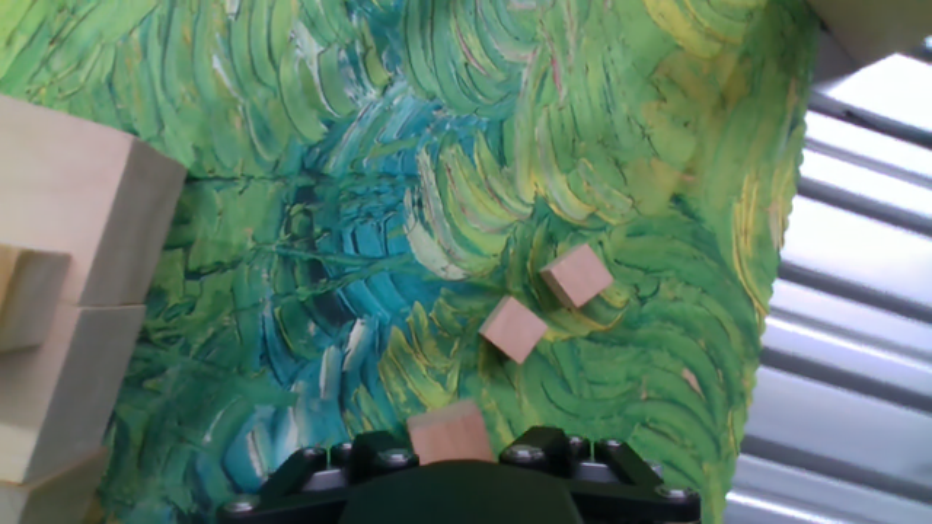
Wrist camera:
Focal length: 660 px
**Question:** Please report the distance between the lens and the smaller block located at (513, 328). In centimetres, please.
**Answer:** 27.1 cm or so.

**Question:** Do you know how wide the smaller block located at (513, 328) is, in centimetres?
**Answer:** Somewhere near 2.2 cm.

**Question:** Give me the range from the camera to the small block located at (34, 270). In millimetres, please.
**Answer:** Roughly 196 mm.

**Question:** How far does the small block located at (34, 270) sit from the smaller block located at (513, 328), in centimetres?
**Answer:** approx 16.7 cm

